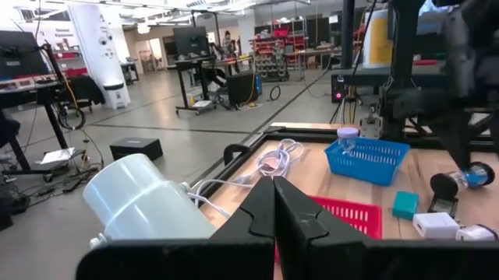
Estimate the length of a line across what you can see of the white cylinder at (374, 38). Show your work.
True size ≈ 8.3 cm
Edge pixels: (365, 38), (388, 39)
Size in the image = √((388 − 365)² + (39 − 38)²) = 23 px
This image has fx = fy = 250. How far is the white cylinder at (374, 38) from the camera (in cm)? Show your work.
Distance from the camera = focal length × true size / size in the image = 250 × 8.3 / 23 = 90.2 cm
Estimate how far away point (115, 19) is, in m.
4.995
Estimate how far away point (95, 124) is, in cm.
446.5
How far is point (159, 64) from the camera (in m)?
5.596
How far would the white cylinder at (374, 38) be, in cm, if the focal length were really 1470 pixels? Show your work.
Distance from the camera = focal length × true size / size in the image = 1470 × 8.3 / 23 = 530.5 cm
